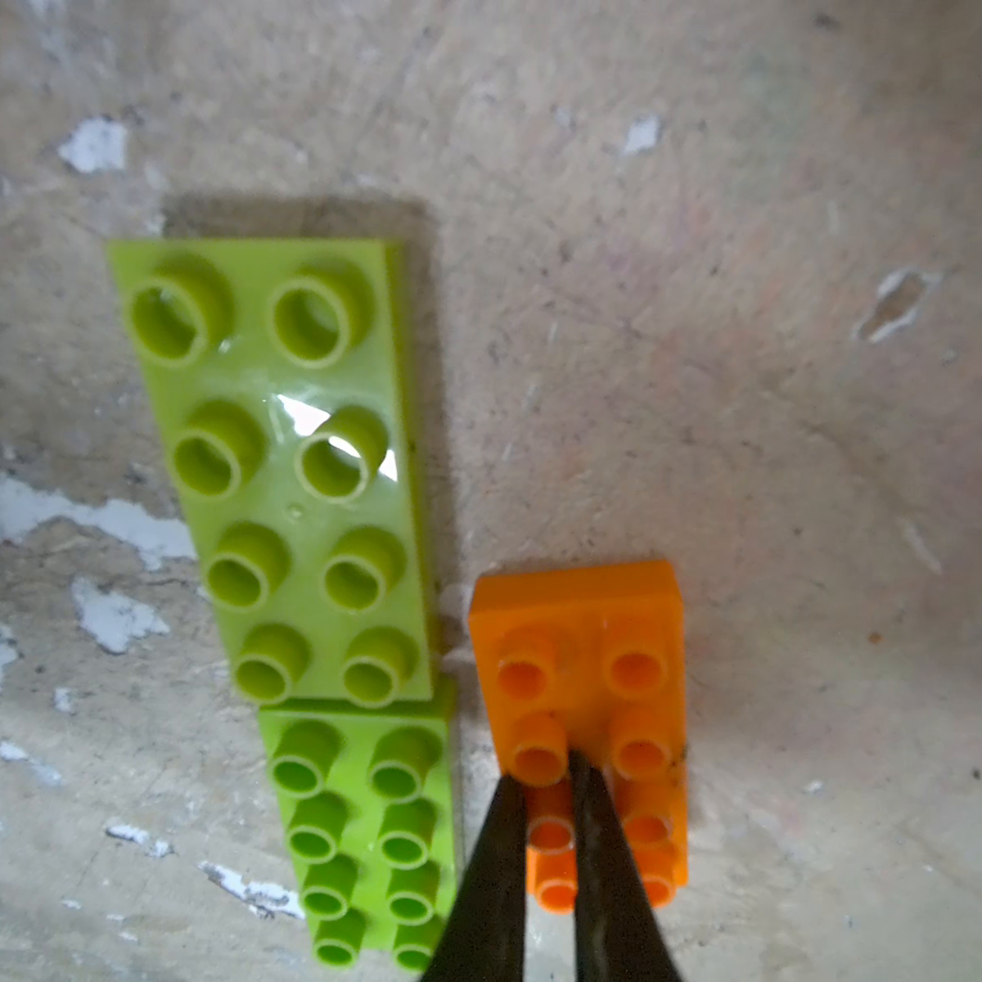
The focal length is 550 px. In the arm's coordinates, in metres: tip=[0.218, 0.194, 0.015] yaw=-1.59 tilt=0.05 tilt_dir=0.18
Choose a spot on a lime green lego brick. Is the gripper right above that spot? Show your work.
Lime green lego brick: pixel (267, 325)
Spot straight below the gripper: (548, 748)
Gap right in the image: about -0.032 m
Gap up in the image: about 0.074 m
Image right, in the arm's axes = (cos(yaw), sin(yaw)) = (cos(-1.59), sin(-1.59)) = (-0.019, -1.000)
Image up, in the arm's axes = (-sin(yaw), cos(yaw)) = (1.000, -0.019)
Move = gap right * image right + gap up * image up = -0.032 * (-0.019, -1.000) + 0.074 * (1.000, -0.019) = (0.075, 0.031) m
Target = tip + move = (0.218, 0.194) + (0.075, 0.031) = (0.293, 0.225) m
Length of the move = sqrt(0.075^2 + 0.031^2) = 0.081 m
Lined up (within 0.02 m)? 0.081 >= 0.02, so no
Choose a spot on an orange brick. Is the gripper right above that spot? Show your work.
Orange brick: pixel (578, 636)
Spot straight below the gripper: (548, 748)
Gap right in the image: about 0.004 m
Gap up in the image: about 0.032 m
Image right, in the arm's axes = (cos(yaw), sin(yaw)) = (cos(-1.59), sin(-1.59)) = (-0.019, -1.000)
Image up, in the arm's axes = (-sin(yaw), cos(yaw)) = (1.000, -0.019)
Move = gap right * image right + gap up * image up = 0.004 * (-0.019, -1.000) + 0.032 * (1.000, -0.019) = (0.032, -0.005) m
Target = tip + move = (0.218, 0.194) + (0.032, -0.005) = (0.250, 0.189) m
Length of the move = sqrt(0.032^2 + (-0.005)^2) = 0.032 m
Lined up (within 0.02 m)? 0.032 >= 0.02, so no
